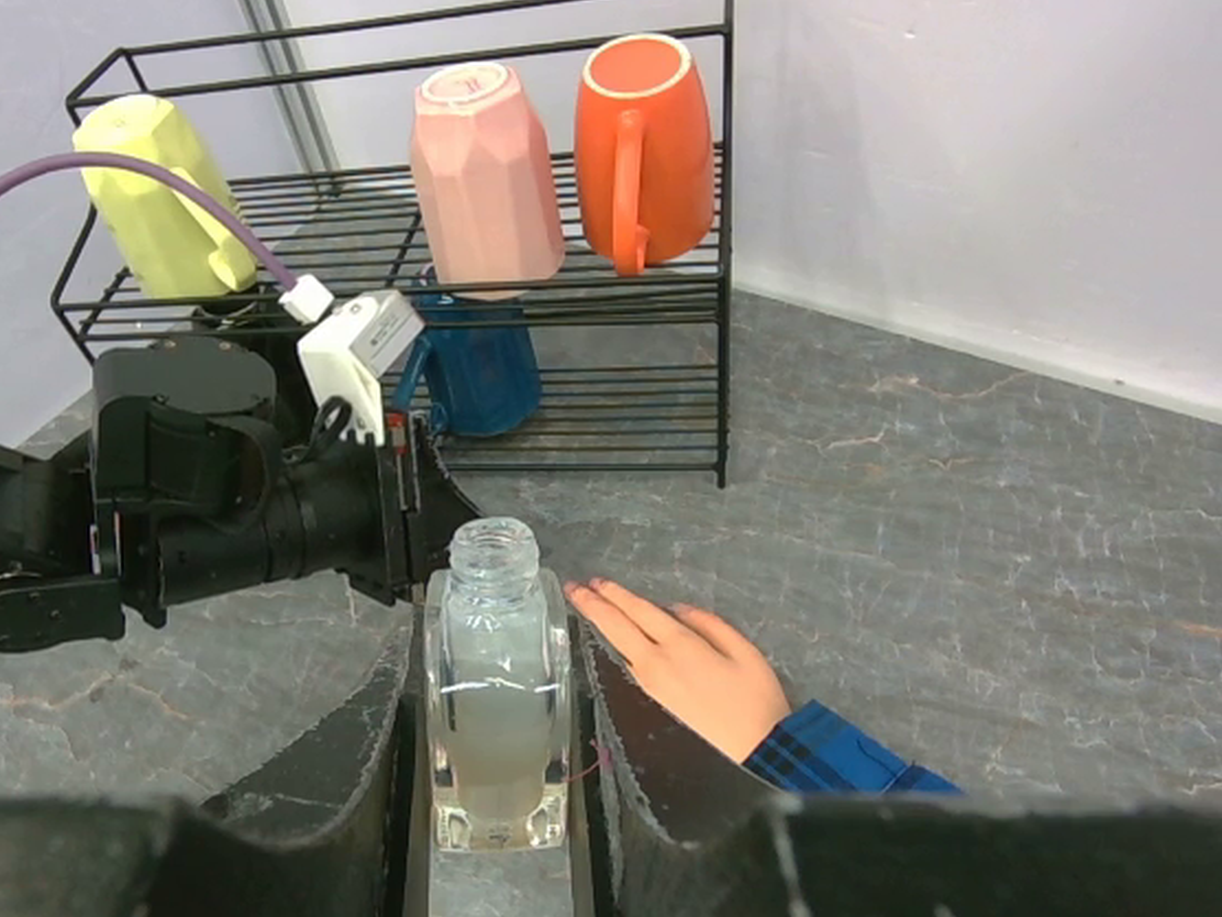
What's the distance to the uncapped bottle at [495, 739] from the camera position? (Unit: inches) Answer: I'd estimate 4.9 in.
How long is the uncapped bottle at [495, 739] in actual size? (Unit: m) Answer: It comes to about 0.051 m.
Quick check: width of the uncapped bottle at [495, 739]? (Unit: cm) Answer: I'd put it at 1.9 cm.
